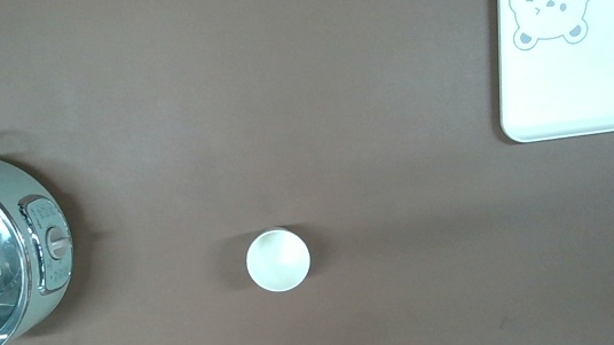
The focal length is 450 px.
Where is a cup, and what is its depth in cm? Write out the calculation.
Pixel: (278, 257)
Opposite edges: (256, 238), (300, 282)
Size in the image = √((300 − 256)² + (282 − 238)²) = 62 px
Physical size ≈ 7.5 cm
Depth = focal length × physical size ÷ size in the image = 450 × 7.5 ÷ 62 = 54.4 cm
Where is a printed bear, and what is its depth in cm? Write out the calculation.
Pixel: (549, 5)
Opposite edges: (514, 14), (585, 6)
Size in the image = √((585 − 514)² + (14 − 6)²) = 71 px
Physical size ≈ 8.7 cm
Depth = focal length × physical size ÷ size in the image = 450 × 8.7 ÷ 71 = 55.1 cm
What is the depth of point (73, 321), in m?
0.649
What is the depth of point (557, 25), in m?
0.562
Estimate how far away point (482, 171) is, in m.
0.599
